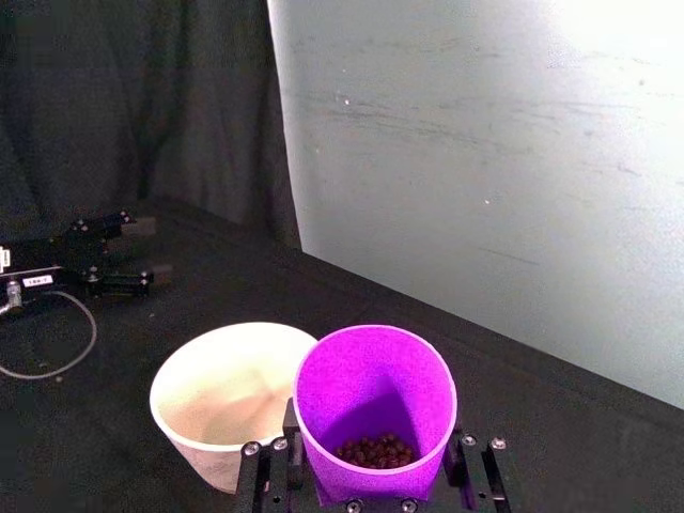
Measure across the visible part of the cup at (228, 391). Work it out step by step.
True size ~ 12.9 cm
Edges: (179, 451), (283, 326)
Size in pixels = sqrt((283 - 179)**2 + (451 - 326)**2) = 163 px
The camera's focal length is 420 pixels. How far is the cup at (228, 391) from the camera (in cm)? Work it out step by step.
Depth = focal length * true size / size in pixels = 420 * 12.9 / 163 = 33.2 cm
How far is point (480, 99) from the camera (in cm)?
68.5
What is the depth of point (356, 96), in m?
0.84
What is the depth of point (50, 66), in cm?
70.4
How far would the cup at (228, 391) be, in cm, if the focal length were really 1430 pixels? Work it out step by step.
Depth = focal length * true size / size in pixels = 1430 * 12.9 / 163 = 113.2 cm
